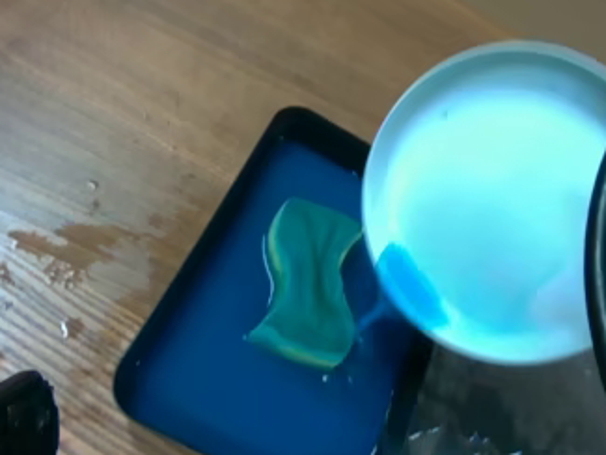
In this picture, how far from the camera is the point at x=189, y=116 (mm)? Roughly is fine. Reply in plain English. The z-distance from the camera to the point at x=189, y=116 is 508 millimetres.
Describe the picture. A round pale plate is above a dark-edged blue tray holding a green sponge, on a wooden surface with some water spilled on it.
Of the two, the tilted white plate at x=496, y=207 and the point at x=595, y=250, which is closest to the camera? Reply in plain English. The tilted white plate at x=496, y=207 and the point at x=595, y=250 differ in depth, and the closer of them is the point at x=595, y=250.
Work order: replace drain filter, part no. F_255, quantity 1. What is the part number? The part number is F_255.
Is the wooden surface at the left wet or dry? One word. Wet
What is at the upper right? It is a round, pale plate.
